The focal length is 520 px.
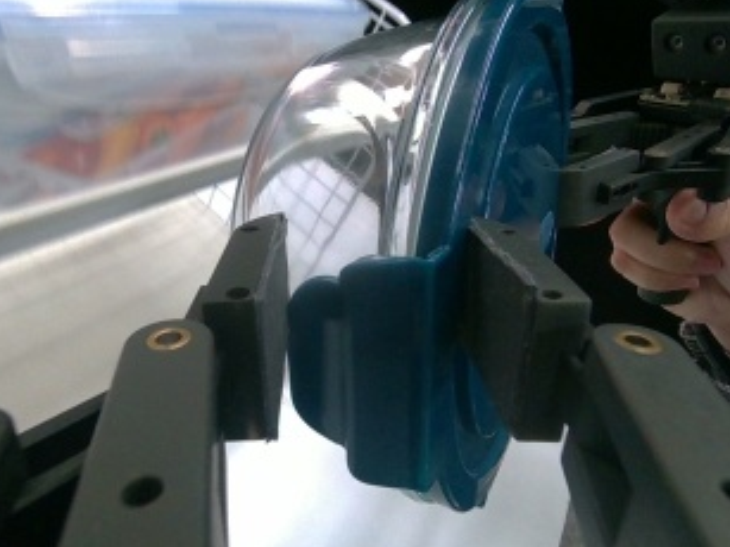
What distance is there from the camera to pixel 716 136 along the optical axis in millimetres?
224

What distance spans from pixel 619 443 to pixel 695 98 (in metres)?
0.239

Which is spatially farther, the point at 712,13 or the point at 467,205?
the point at 712,13

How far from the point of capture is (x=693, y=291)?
28.5 cm

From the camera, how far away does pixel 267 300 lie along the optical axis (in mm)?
87

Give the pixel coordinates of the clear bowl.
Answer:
(336, 165)

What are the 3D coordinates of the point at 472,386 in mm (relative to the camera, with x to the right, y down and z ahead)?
(27, 29, 135)

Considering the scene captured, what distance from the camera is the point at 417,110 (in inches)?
4.56

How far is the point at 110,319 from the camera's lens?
1.161 ft

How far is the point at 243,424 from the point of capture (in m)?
0.087

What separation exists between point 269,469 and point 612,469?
12.49 inches

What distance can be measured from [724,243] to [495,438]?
0.553 ft

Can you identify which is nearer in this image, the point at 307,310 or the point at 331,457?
the point at 307,310

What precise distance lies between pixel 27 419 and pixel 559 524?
0.410 meters

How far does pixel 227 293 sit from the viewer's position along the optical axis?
0.084 m

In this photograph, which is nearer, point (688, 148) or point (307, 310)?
point (307, 310)

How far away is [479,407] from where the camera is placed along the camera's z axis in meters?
0.145

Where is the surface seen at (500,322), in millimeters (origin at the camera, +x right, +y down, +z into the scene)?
(24, 9, 94)
